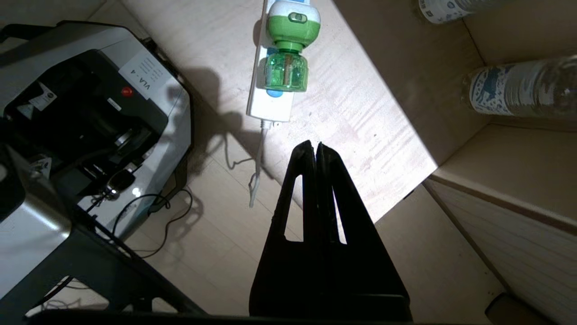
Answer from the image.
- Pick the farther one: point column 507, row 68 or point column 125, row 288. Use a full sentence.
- Comparing point column 125, row 288 and point column 507, row 68, the more distant object is point column 507, row 68.
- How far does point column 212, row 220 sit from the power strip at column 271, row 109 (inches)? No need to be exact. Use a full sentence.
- The 3D distance between the power strip at column 271, row 109 and point column 212, row 220 comes to 37 inches.
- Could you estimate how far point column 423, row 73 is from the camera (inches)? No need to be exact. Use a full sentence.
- From where the picture was taken, point column 423, row 73 is about 17 inches away.
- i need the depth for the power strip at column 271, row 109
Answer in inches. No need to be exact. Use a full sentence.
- The power strip at column 271, row 109 lies at roughly 15 inches from the camera.
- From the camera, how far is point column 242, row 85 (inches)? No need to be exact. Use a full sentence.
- Point column 242, row 85 is at a depth of 16 inches.
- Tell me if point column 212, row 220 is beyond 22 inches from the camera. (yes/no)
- yes
